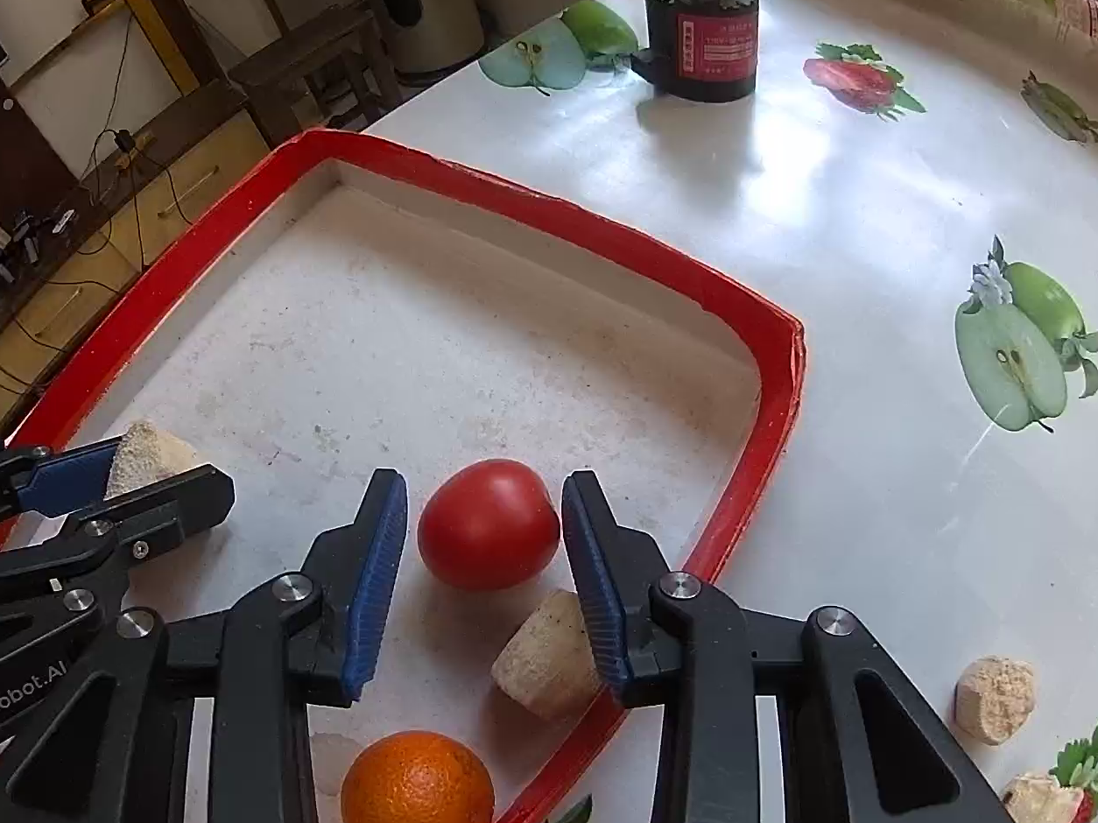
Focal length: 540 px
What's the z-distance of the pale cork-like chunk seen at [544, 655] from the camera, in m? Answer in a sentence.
The pale cork-like chunk seen at [544, 655] has a depth from the camera of 0.103 metres.

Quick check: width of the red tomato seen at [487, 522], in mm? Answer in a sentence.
Edge to edge, the red tomato seen at [487, 522] spans 33 millimetres.

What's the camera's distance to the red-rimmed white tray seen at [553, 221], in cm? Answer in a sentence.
The estimated depth of the red-rimmed white tray seen at [553, 221] from the camera is 16.7 centimetres.

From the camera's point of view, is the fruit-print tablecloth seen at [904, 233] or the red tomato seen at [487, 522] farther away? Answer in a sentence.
For the red tomato seen at [487, 522] versus the fruit-print tablecloth seen at [904, 233], the deeper object is the fruit-print tablecloth.

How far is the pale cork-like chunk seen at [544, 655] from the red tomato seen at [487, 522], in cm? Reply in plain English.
Straight-line distance, the pale cork-like chunk seen at [544, 655] to the red tomato seen at [487, 522]: 3.3 centimetres.

